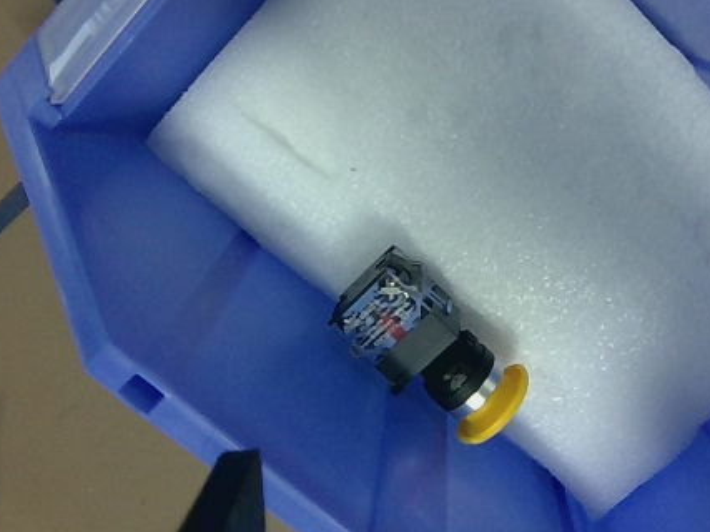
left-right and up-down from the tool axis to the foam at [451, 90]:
left by 0.5 centimeters / up by 8.1 centimeters
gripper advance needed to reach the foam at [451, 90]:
14.8 centimeters
